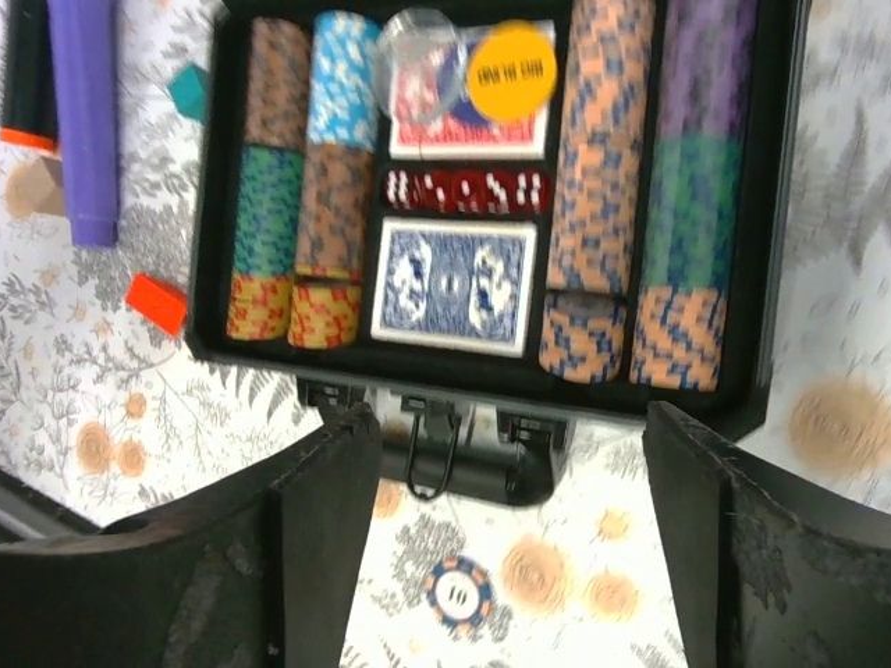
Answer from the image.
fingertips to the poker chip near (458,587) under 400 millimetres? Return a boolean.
True

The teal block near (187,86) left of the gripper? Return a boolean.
True

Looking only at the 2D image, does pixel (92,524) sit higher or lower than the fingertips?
Lower

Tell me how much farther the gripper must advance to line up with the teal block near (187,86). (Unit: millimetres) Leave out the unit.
294

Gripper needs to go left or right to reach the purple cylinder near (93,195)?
left

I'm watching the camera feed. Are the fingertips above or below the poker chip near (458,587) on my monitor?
Above

